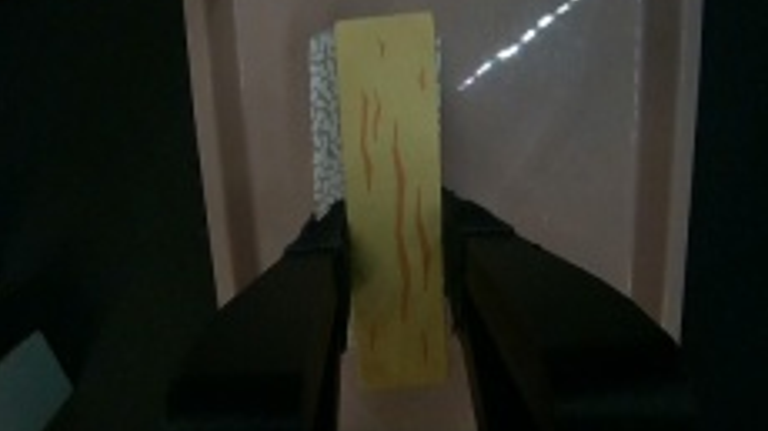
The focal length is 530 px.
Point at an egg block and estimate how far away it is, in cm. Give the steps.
Location: (392, 188)
Opposite edges: (348, 205), (438, 199)
Apparent size = √((438 − 348)² + (205 − 199)²) = 90 px
Actual size ≈ 2.2 cm
Depth = focal length × actual size ÷ apparent size = 530 × 2.2 ÷ 90 = 13.0 cm
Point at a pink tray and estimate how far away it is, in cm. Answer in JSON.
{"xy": [576, 242], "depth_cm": 18.9}
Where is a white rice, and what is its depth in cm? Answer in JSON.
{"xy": [328, 115], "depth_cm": 16.2}
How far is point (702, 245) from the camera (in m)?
0.19
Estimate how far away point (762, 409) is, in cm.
19.7
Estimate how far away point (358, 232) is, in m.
0.13
